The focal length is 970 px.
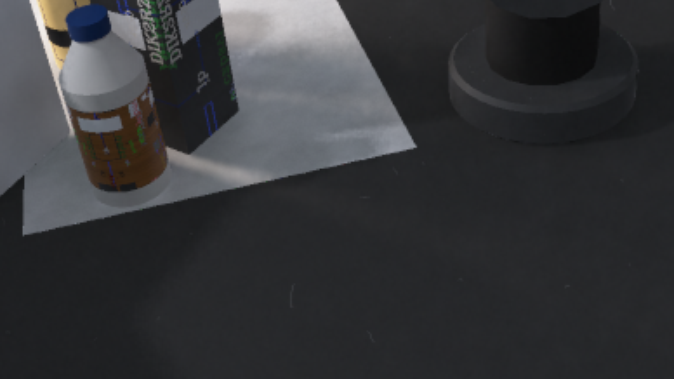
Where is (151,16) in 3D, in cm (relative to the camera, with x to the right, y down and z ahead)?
(-13.3, -12.5, 68.6)

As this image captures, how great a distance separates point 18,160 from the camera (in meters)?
0.751

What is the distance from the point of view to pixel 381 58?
2.783 feet

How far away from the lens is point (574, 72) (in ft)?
2.406

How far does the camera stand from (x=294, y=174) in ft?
2.419

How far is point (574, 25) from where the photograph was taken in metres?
0.707

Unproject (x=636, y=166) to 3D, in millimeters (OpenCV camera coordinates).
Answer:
(205, -18, 714)

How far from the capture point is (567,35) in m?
0.710

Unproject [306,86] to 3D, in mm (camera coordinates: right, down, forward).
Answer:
(-26, -88, 826)

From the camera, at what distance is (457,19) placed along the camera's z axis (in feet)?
2.899

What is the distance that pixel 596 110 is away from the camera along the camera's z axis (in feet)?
2.372

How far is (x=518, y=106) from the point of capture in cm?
72.2
